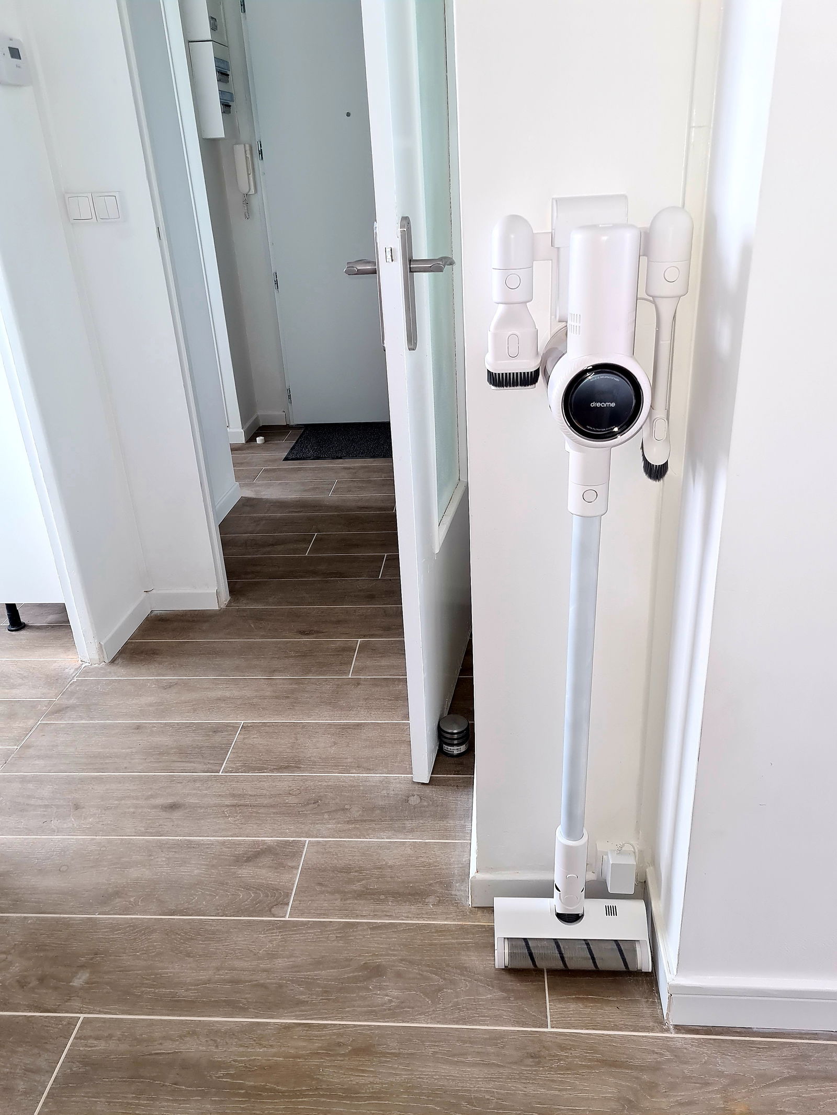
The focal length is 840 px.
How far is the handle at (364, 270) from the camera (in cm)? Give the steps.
Endpoints: (375, 223), (383, 351)
Real size: about 23.1 cm
Size in the image = sqrt((383 - 375)^2 + (351 - 223)^2) = 128 px
Distance = focal length * real size / size in the image = 840 * 23.1 / 128 = 151.6 cm
